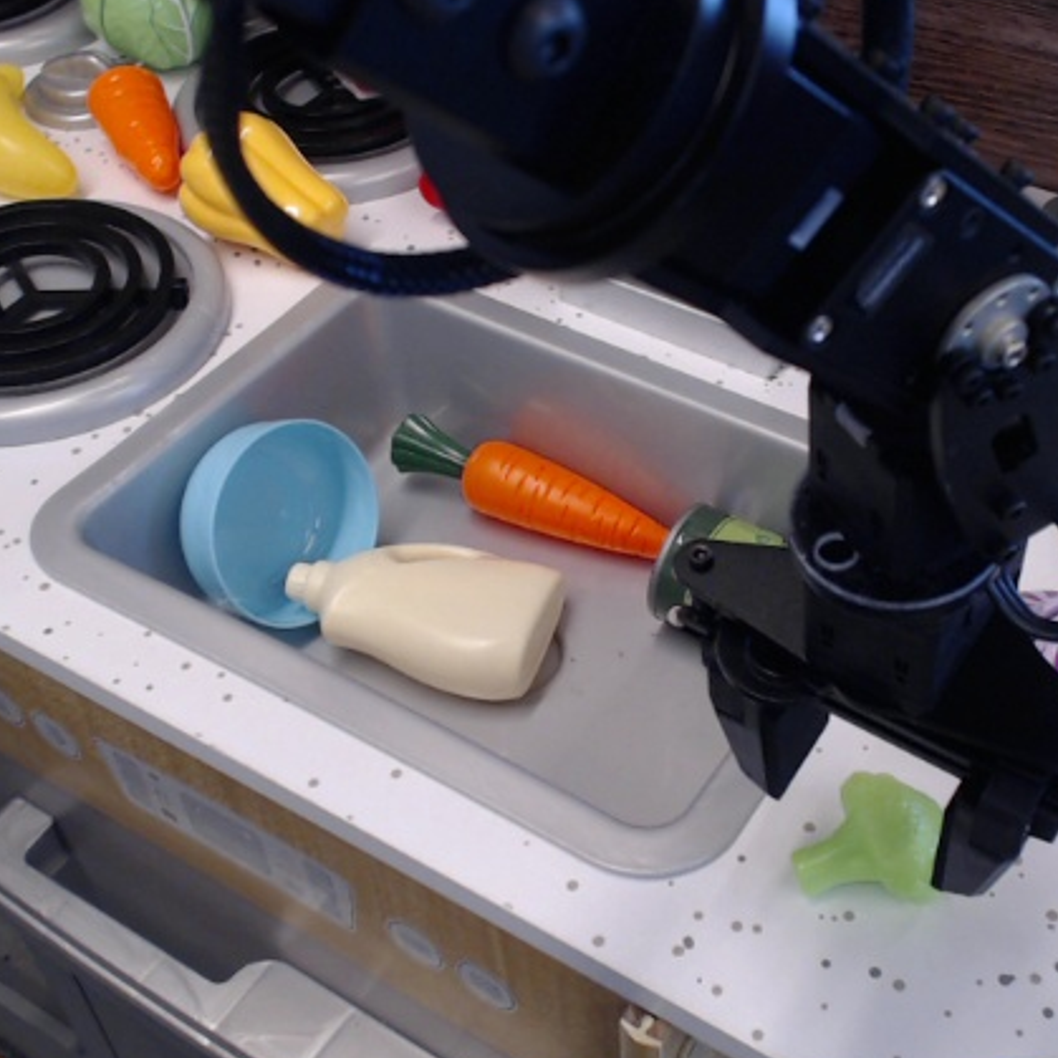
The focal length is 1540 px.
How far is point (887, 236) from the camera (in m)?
0.192
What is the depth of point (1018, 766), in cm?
30.8
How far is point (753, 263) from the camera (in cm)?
19.0
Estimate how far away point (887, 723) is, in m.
0.326
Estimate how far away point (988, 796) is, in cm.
30.8
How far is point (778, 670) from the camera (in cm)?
33.5
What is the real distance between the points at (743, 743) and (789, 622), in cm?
4.5
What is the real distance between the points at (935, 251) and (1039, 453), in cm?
5.7
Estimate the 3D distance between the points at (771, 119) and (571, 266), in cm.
2.6
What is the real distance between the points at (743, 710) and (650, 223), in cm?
19.6
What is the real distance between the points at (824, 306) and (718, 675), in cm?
15.1
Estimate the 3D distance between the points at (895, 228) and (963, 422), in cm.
4.2
